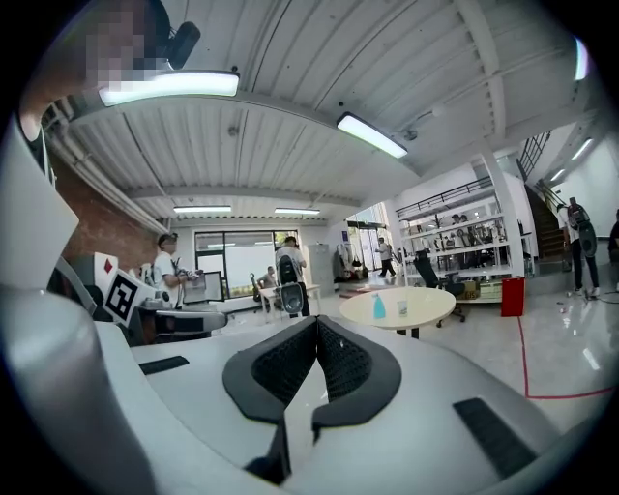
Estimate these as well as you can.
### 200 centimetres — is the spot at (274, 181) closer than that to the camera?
nope

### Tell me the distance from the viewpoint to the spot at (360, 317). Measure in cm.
I'd say 99 centimetres.

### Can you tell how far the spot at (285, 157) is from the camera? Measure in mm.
Close to 2104 millimetres.

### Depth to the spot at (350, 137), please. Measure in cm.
Around 161 centimetres.

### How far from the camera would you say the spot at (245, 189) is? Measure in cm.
I'd estimate 270 centimetres.

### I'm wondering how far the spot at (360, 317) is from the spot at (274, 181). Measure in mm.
Estimated: 2792 millimetres.

